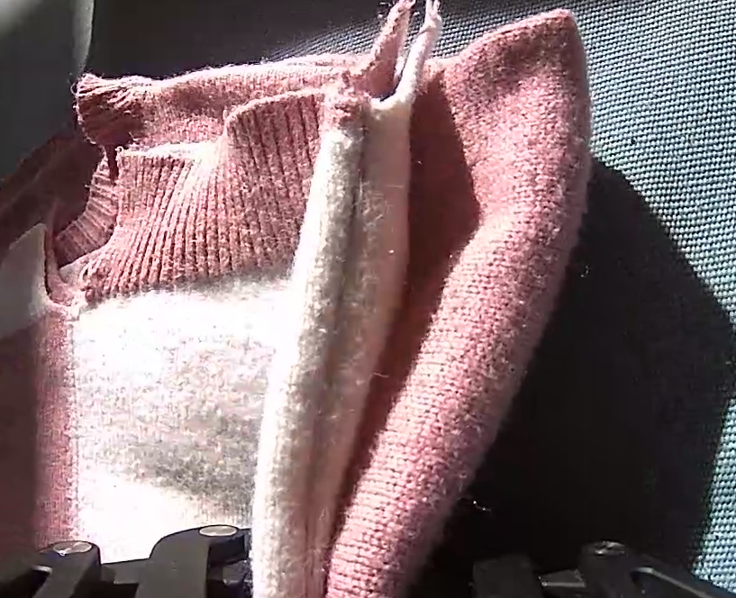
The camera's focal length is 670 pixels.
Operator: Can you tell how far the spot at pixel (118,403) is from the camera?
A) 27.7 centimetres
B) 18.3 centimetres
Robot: B
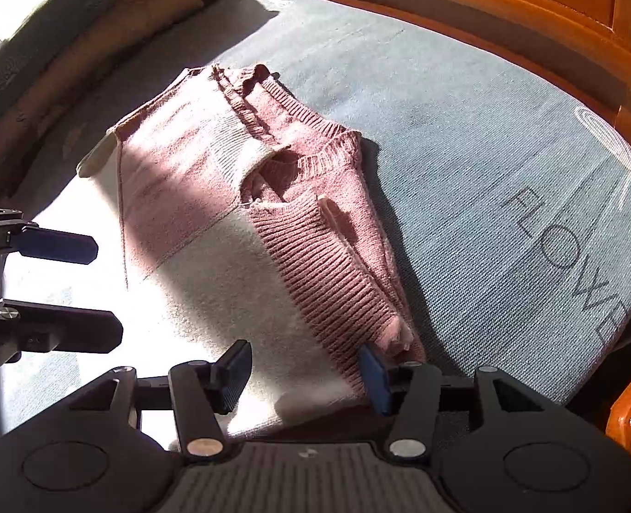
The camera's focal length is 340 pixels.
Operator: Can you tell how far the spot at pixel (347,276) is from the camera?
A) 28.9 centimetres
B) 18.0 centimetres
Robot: B
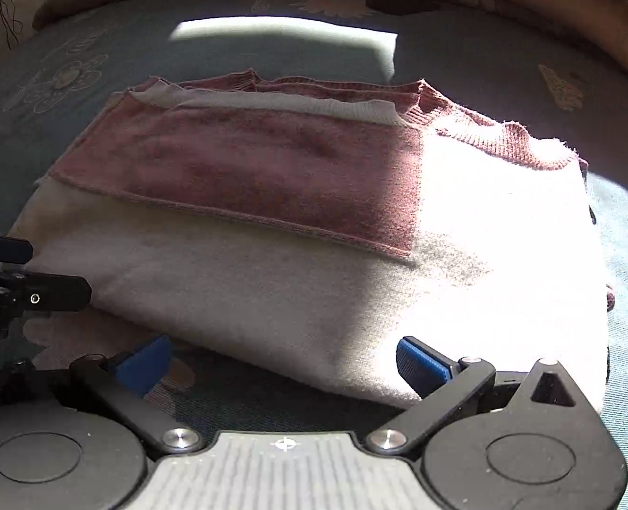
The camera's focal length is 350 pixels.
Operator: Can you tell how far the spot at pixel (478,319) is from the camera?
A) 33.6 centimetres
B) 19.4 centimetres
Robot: B
